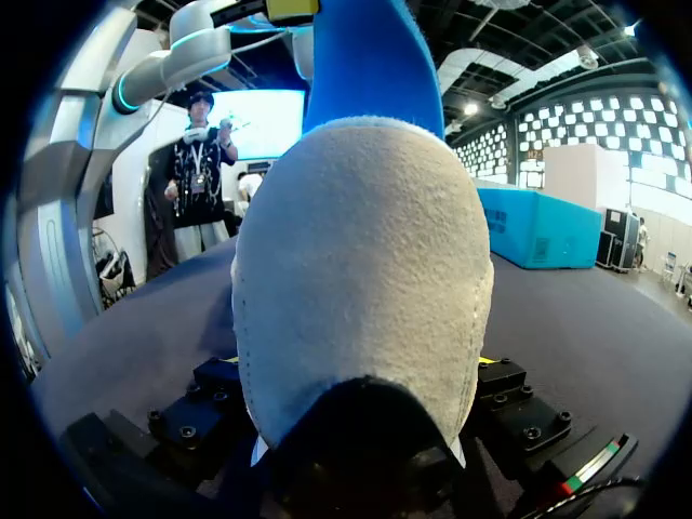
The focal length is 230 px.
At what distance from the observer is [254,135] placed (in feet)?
4.931

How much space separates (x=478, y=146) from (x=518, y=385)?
7125 mm

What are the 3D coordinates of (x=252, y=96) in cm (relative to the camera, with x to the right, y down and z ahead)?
(-91.6, -142.6, 136.1)

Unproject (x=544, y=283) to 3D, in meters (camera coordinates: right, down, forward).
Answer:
(0.287, 0.028, 0.272)

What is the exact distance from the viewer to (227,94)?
1260 mm

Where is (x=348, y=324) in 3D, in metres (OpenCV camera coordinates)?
(-0.003, 0.012, 0.045)

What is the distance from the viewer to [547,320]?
17.9 centimetres

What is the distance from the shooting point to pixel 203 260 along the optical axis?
358 millimetres

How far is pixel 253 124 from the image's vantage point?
1.466 meters

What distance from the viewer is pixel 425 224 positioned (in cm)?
4.8

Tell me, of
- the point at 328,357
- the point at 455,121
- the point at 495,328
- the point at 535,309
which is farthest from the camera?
the point at 455,121

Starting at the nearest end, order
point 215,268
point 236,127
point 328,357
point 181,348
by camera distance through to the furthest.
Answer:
1. point 328,357
2. point 181,348
3. point 215,268
4. point 236,127

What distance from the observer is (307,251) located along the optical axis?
0.048 metres

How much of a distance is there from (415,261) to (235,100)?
216.4 cm

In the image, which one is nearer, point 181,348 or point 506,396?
point 506,396

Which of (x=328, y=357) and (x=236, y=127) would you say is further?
(x=236, y=127)

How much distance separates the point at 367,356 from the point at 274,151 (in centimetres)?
198.2

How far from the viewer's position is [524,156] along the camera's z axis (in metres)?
4.202

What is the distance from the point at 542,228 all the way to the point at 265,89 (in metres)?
2.124

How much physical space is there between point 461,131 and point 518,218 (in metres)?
6.949

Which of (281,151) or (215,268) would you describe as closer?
(215,268)

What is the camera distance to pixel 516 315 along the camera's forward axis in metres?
0.197

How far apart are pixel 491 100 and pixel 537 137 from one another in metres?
1.451
